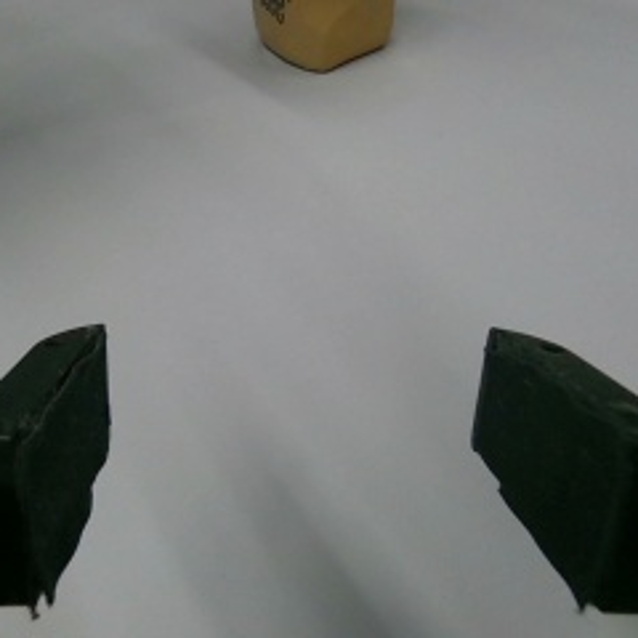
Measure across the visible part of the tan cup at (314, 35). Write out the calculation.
Physical span ≈ 7.1 cm
Opposite edges: (261, 35), (389, 35)
Apparent span = 389 - 261 = 128 px
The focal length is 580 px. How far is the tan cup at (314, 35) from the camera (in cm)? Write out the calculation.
Depth = focal length × physical span / apparent span = 580 × 7.1 / 128 = 32.2 cm
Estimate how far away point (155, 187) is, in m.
0.278
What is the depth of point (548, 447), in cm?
8.3
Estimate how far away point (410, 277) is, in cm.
21.6
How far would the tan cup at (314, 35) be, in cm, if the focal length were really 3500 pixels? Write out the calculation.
Depth = focal length × physical span / apparent span = 3500 × 7.1 / 128 = 194.1 cm
